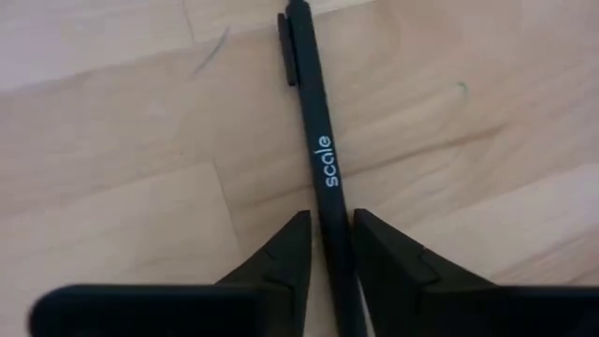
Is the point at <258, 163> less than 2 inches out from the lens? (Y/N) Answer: N.
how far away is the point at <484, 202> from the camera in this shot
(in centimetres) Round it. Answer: Roughly 11 centimetres.
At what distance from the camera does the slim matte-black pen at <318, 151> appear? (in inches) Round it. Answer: 4 inches from the camera.
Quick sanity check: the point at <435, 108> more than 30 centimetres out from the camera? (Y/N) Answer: N.
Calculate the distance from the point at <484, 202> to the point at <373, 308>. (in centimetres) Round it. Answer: Straight line: 6 centimetres.
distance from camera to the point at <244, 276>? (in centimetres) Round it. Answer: Maybe 6 centimetres.
